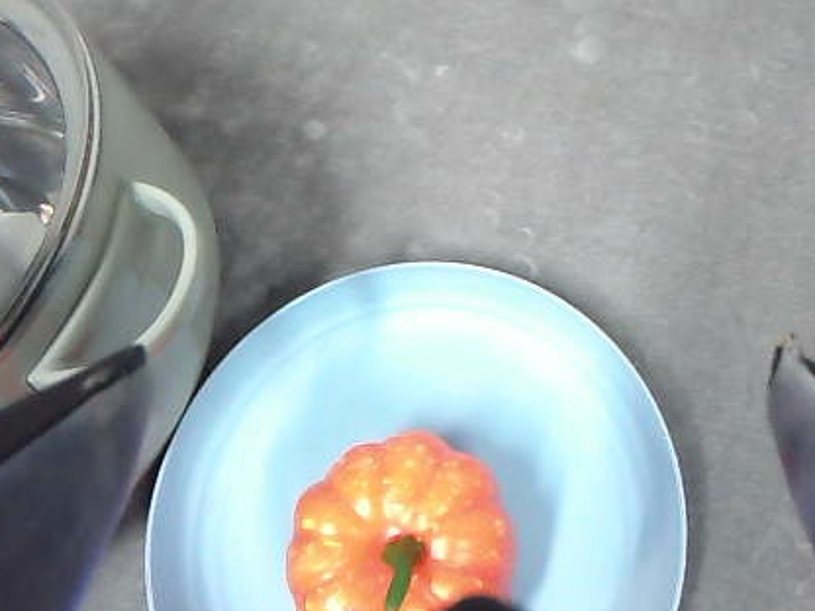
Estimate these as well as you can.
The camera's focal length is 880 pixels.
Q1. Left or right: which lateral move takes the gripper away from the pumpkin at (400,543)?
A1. right

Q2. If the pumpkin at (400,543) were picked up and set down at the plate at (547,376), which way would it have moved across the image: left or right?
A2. right

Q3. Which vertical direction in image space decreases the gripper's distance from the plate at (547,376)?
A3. down

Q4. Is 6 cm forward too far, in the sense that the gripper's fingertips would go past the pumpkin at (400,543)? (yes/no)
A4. No

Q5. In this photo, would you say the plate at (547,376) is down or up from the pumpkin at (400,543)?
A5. up

